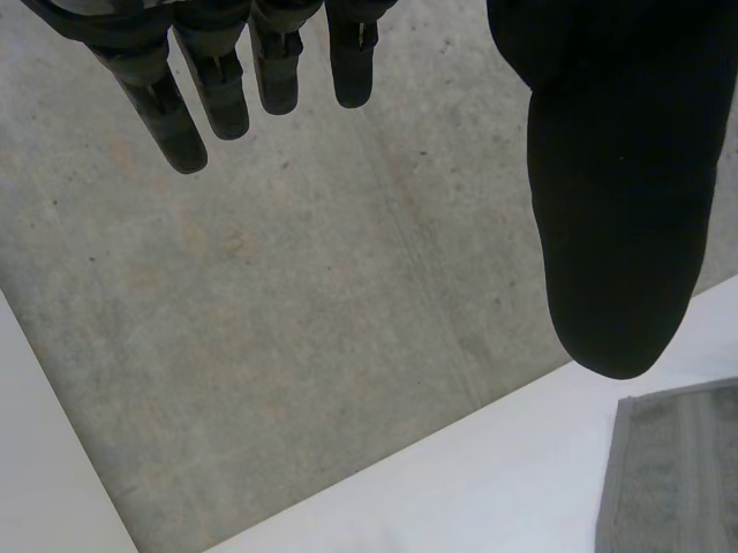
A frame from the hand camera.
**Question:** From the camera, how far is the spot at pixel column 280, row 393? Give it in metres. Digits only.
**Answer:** 0.703

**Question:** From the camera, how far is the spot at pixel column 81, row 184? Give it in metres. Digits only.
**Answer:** 0.645

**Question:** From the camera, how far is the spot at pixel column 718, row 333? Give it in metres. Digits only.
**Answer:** 0.682

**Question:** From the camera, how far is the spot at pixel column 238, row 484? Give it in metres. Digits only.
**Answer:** 0.696

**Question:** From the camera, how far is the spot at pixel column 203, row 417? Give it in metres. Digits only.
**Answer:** 0.685

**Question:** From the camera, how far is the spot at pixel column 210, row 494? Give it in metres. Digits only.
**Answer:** 0.690

